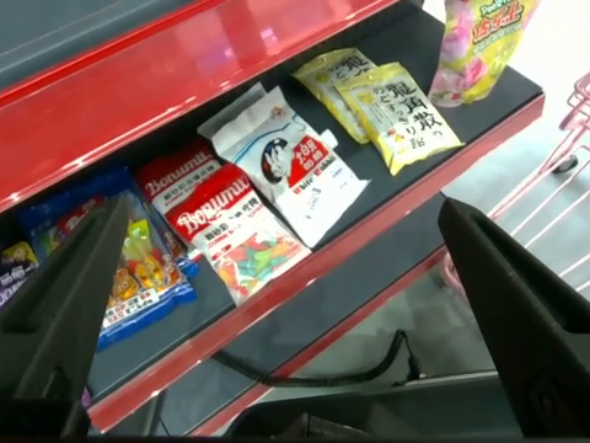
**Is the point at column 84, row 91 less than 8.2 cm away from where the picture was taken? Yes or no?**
No

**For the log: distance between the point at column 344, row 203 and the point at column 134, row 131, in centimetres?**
About 45.1 cm

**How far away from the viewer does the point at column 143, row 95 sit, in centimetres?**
About 17.5 cm

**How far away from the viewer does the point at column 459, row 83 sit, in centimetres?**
About 67.7 cm

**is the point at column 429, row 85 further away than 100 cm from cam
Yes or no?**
No

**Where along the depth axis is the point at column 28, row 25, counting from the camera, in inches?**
About 6.6 in

